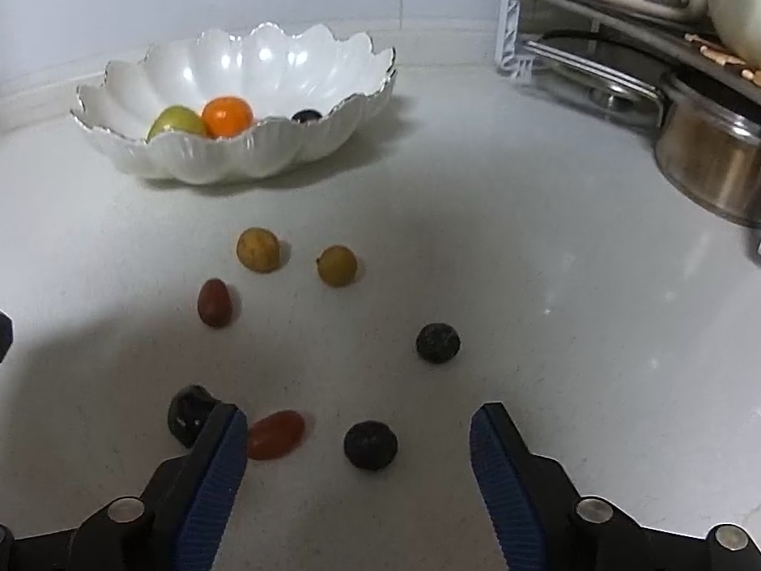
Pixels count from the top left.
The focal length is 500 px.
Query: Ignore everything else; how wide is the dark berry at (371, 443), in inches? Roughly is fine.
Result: 1 inch
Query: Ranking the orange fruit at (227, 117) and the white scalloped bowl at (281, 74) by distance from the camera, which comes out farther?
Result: The white scalloped bowl
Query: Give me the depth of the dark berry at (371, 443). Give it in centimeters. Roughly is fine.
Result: 20 centimeters
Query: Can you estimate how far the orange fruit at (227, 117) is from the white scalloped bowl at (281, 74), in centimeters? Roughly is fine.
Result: 13 centimeters
